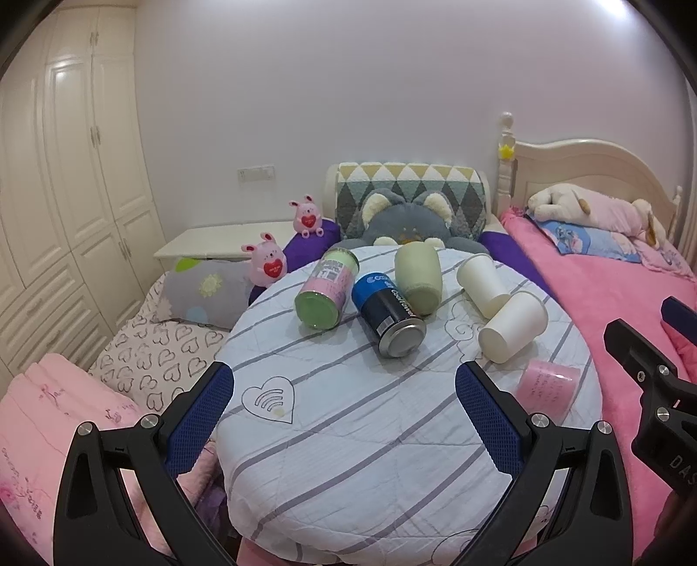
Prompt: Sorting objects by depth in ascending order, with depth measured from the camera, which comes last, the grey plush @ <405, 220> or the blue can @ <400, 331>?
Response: The grey plush.

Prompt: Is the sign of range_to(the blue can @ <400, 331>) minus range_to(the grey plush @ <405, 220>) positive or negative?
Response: Negative.

